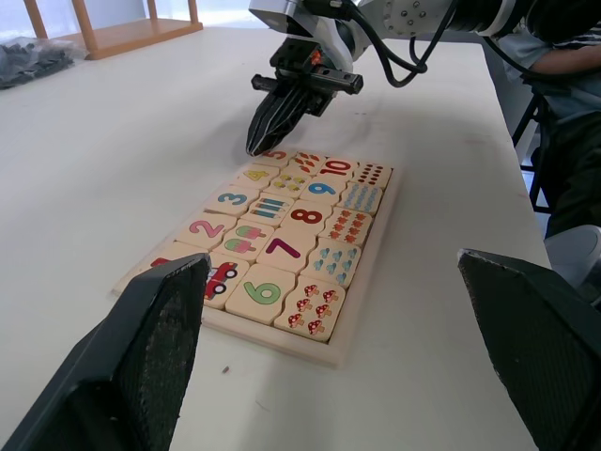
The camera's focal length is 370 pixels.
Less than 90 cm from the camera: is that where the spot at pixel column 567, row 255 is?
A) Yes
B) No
A
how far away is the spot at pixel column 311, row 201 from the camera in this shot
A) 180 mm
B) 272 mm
B
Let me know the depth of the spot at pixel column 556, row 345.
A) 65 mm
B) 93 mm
A
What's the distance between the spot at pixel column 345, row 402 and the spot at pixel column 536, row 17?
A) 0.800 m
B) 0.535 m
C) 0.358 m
C
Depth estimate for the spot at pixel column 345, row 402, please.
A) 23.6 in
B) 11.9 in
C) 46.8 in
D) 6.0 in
D
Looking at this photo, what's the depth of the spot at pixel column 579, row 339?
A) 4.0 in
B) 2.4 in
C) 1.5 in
B
